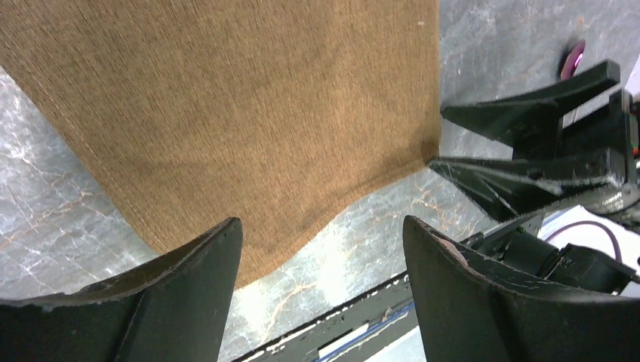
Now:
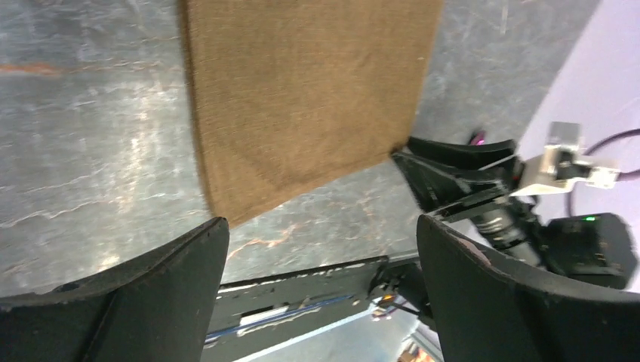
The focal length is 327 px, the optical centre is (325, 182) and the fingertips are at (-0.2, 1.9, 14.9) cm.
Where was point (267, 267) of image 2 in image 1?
[324, 304]
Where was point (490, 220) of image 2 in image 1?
[607, 199]
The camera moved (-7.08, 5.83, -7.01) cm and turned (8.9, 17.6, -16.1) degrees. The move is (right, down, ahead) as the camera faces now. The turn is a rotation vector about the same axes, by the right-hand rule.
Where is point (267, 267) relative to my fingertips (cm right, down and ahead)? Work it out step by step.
Same point in image 1: (324, 304)
Lens distortion: small
Without the rotation = (324, 304) rotated by (-8.9, -17.6, 16.1) degrees = (169, 356)
Parallax in x = 169 - 267 = -98 px
Pixels from centre = 169 - 325 = -156 px
Depth = (focal length · move right - pixels from centre · move ahead) / parallax = (327 · (-7.08) - (-156) · (-7.01)) / (-98) = (-2315.16 - 1093.56) / (-98) = -3408.72 / (-98) = 34.8 cm
Right of the camera = (x - centre x) · depth / focal length = (267 - 325) · 34.8 / 327 = -6.2 cm
Down from the camera = (y - centre y) · depth / focal length = (267 - 182) · 34.8 / 327 = 9.0 cm
Offset = (right, down, depth) - fingertips = (-6.2, 9.0, 34.8) - (-0.2, 1.9, 14.9) = (-6.0, 7.1, 19.9) cm
Between the fingers? no
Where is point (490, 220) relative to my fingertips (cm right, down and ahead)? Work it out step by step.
Same point in image 1: (607, 199)
Lens distortion: small
Without the rotation = (607, 199) rotated by (-8.9, -17.6, 16.1) degrees = (453, 297)
Parallax in y = 297 - 220 = 77 px
Pixels from centre = 297 - 182 = 115 px
Depth = (focal length · move down - pixels from centre · move ahead) / parallax = (327 · 5.83 - 115 · (-7.01)) / 77 = (1906.41 - (-806.15)) / 77 = 2712.56 / 77 = 35.2 cm
Right of the camera ≈ 17.9 cm
Down from the camera ≈ 4.2 cm
Offset = (right, down, depth) - fingertips = (17.9, 4.2, 35.2) - (-0.2, 1.9, 14.9) = (18.1, 2.3, 20.3) cm
Between the fingers? no
